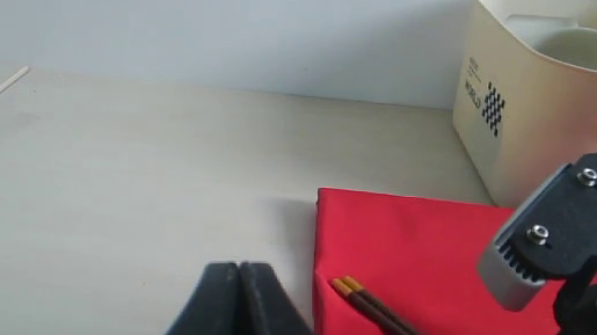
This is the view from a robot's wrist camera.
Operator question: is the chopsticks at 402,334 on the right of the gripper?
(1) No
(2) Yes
2

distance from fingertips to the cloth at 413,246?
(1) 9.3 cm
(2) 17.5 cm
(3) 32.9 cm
3

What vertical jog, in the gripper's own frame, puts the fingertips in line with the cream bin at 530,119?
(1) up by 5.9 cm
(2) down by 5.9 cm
2

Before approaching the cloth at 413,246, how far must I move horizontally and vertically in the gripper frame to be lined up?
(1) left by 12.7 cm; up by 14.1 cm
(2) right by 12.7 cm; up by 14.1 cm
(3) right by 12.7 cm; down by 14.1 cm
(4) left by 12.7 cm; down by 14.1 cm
3

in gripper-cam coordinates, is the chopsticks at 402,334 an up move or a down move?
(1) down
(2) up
1

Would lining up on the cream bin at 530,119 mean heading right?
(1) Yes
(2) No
1

